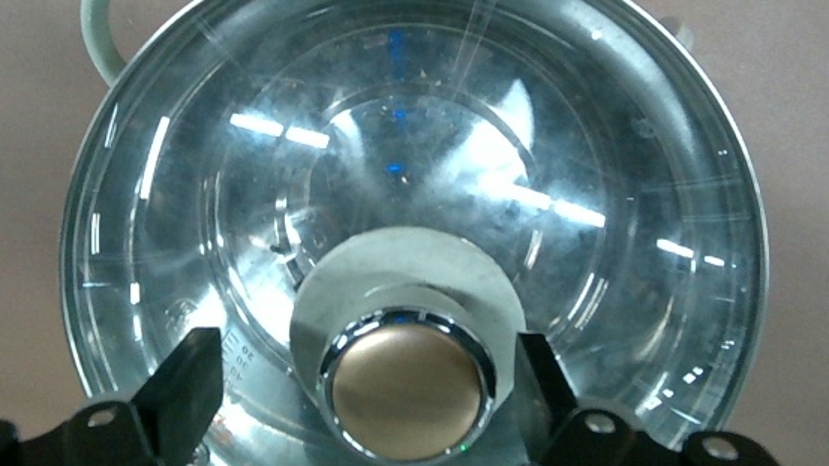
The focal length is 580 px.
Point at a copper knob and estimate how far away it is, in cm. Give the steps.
Position in the image: (408, 385)
Endpoints: (355, 340), (458, 443)
Apparent size = √((458 − 355)² + (443 − 340)²) = 146 px
Physical size ≈ 3.6 cm
Depth = focal length × physical size ÷ apparent size = 580 × 3.6 ÷ 146 = 14.3 cm
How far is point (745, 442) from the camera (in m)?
0.101
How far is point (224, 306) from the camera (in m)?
0.249
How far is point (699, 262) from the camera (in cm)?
20.9
